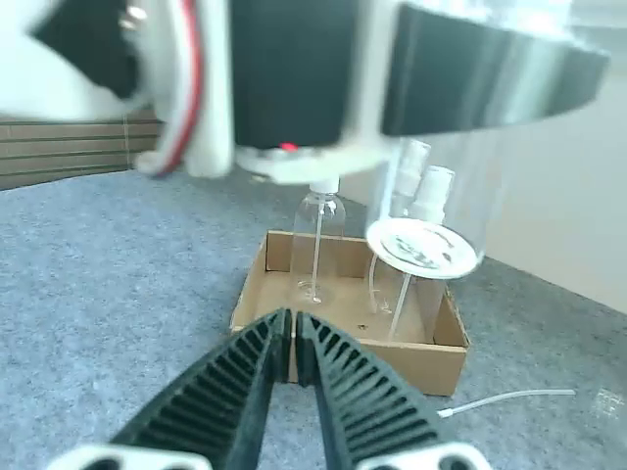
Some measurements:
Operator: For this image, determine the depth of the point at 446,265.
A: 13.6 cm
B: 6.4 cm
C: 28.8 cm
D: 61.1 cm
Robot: C: 28.8 cm
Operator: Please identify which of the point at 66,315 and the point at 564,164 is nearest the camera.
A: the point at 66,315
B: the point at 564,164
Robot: A: the point at 66,315
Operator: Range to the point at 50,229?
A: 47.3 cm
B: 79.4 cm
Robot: A: 47.3 cm
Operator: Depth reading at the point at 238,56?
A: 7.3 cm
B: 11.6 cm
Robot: A: 7.3 cm
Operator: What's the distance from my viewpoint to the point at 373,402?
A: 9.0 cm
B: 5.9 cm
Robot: A: 9.0 cm
